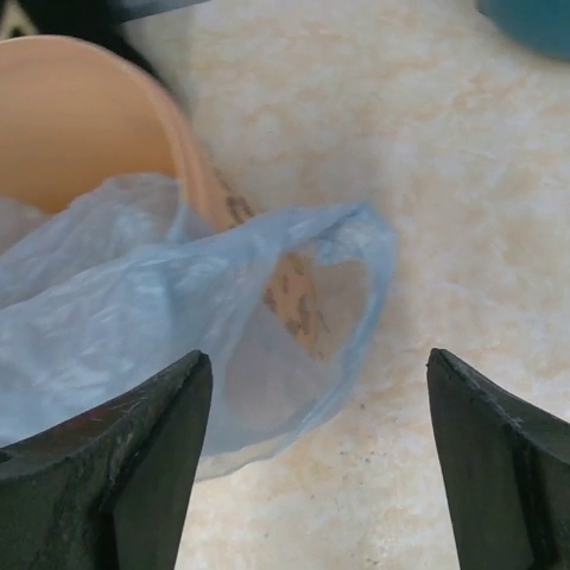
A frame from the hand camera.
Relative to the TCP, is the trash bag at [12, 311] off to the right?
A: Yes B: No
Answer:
B
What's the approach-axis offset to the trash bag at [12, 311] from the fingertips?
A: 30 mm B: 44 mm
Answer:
B
